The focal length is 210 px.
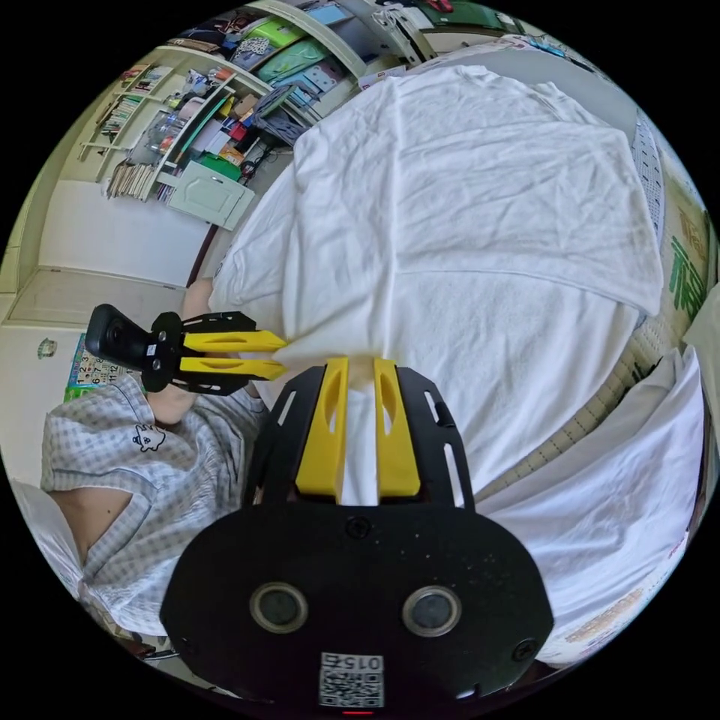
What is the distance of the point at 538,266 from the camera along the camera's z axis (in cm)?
13.8

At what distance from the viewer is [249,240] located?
34.7 cm

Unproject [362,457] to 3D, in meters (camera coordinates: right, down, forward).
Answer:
(-0.001, 0.090, 0.210)

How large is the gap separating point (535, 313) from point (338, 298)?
0.196 m

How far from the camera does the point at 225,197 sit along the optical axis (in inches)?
54.28

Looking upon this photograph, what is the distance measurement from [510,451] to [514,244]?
7.40 inches

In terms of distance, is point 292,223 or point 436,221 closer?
point 436,221

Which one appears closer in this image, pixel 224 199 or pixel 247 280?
pixel 247 280

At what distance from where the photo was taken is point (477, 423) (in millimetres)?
168

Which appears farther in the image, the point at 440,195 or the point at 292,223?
the point at 292,223

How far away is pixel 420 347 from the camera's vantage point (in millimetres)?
192

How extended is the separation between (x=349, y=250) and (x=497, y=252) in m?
0.158

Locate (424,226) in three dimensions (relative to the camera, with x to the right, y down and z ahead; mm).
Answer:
(63, -148, 187)

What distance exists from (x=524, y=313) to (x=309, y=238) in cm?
26.6

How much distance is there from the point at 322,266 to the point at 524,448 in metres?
0.290

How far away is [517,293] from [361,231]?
0.589 feet

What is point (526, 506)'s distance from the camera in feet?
0.456

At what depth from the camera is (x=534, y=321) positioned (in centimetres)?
14.4

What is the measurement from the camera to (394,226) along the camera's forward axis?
19.9 cm

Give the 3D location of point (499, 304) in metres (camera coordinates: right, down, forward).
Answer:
(0.117, -0.056, 0.158)

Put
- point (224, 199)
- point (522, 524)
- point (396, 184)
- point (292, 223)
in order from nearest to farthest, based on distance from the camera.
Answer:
point (522, 524)
point (396, 184)
point (292, 223)
point (224, 199)

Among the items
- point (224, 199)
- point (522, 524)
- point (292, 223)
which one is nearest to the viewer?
point (522, 524)

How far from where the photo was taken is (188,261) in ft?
6.731
